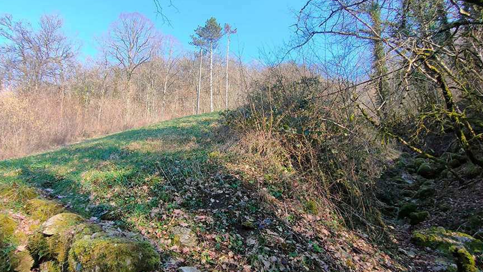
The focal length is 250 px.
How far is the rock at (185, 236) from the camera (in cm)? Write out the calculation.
Edges: (172, 237), (197, 238)
Real size ≈ 33.5 cm
Size in the image = √((197 - 172)² + (238 - 237)²) = 25 px
Distance = focal length · real size / size in the image = 250 · 33.5 / 25 = 335.0 cm
